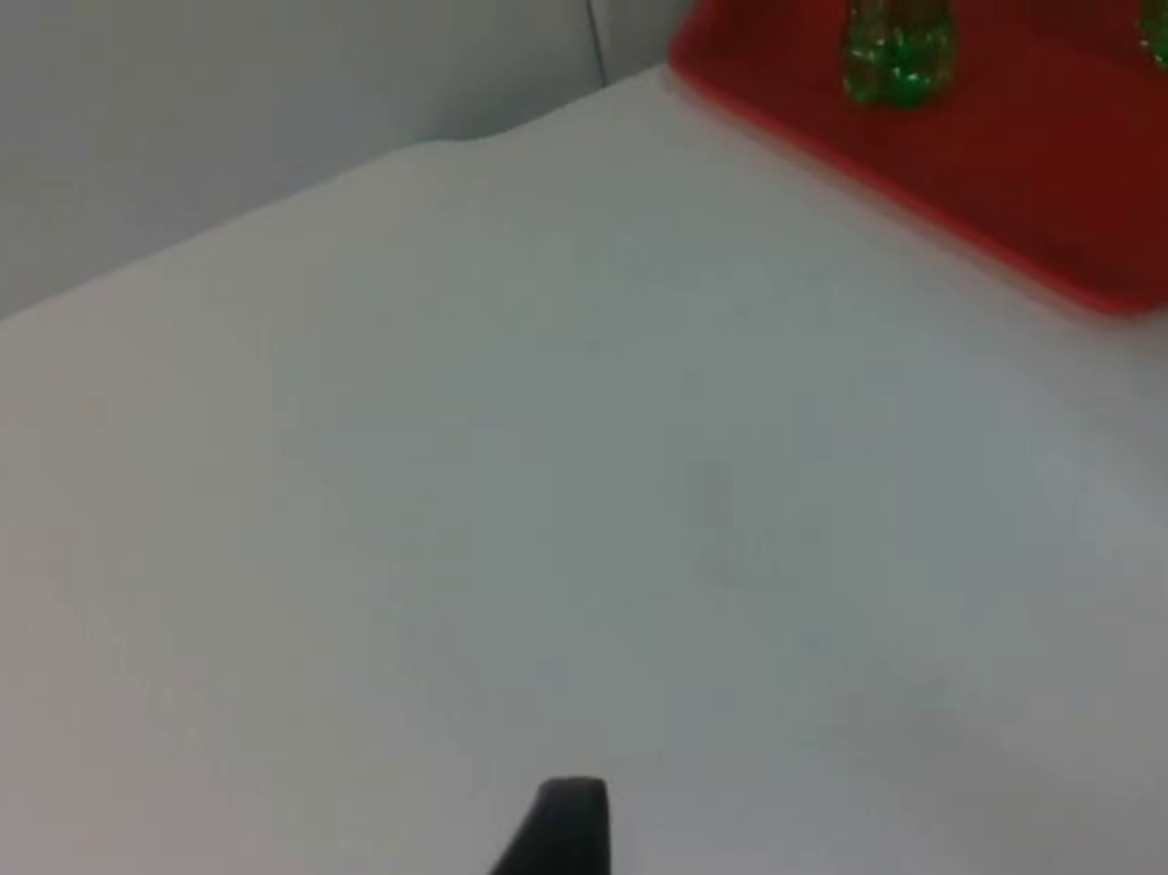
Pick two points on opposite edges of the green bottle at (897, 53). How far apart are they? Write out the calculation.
True span ≈ 5.9 cm
Opposite edges: (843, 53), (954, 53)
Span in pixels = 954 - 843 = 111 px
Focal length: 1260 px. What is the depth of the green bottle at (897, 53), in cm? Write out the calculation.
Depth = focal length · true span / span in pixels = 1260 · 5.9 / 111 = 67.0 cm
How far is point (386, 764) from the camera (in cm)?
47.1
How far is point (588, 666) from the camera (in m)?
0.49
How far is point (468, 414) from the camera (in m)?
0.59
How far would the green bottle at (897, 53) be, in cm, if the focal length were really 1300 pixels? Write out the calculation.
Depth = focal length · true span / span in pixels = 1300 · 5.9 / 111 = 69.1 cm
